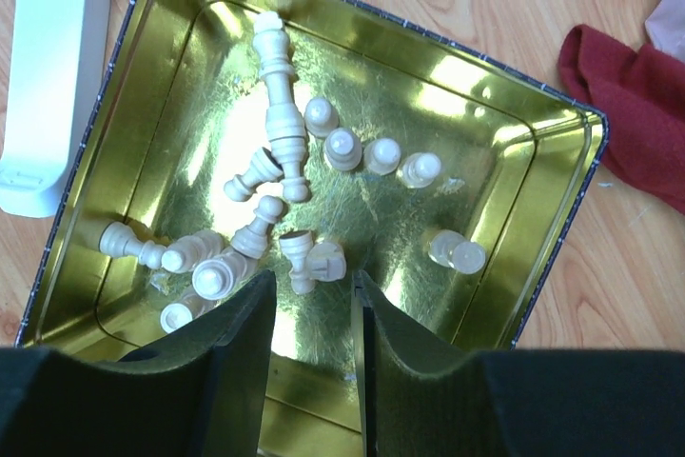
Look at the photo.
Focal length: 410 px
In this wrist-cam shot, is the dark red garment located at 667,105 on the left or the right side of the fingers?
[1] left
[2] right
Answer: [2] right
Which is closer to the hand's fingertips, the small cream pawn located at 250,240 or the gold tin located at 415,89?
[1] the gold tin
[2] the small cream pawn
Answer: [2] the small cream pawn
How much farther forward along the tool axis is the dark red garment located at 667,105 than the fingertips?
[1] 0.062 m
[2] 0.119 m
Answer: [1] 0.062 m
